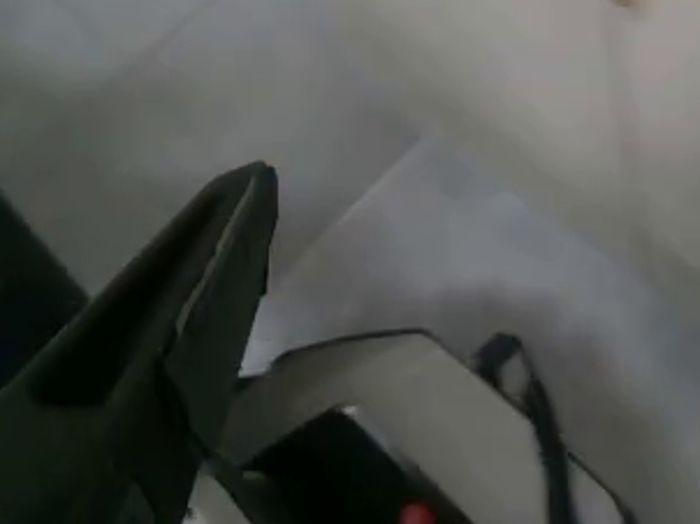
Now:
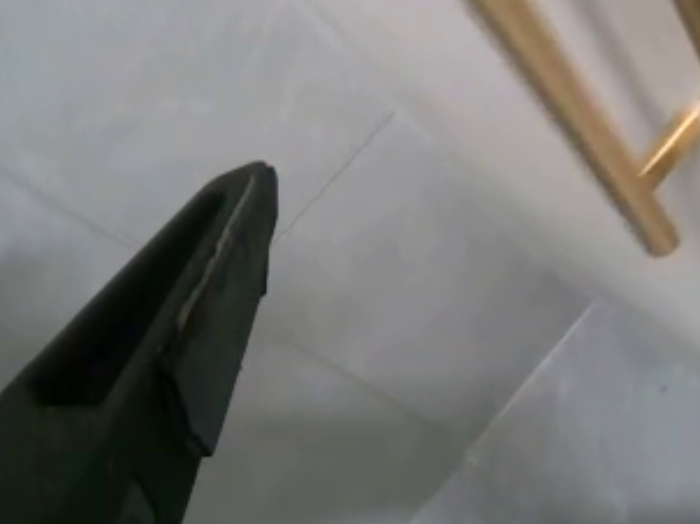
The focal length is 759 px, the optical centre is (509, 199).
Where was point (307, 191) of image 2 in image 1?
out of view
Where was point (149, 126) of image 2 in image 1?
out of view
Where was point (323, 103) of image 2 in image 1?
out of view
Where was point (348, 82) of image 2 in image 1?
out of view
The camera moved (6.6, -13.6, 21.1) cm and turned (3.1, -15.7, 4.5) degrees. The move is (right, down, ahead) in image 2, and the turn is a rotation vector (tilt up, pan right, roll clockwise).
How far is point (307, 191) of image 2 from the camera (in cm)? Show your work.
Match in image 1: out of view, so can't triangulate
Depth by eye ≈ 56.8 cm
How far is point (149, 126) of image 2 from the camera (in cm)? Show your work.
Match in image 1: out of view, so can't triangulate
Depth by eye ≈ 48.0 cm
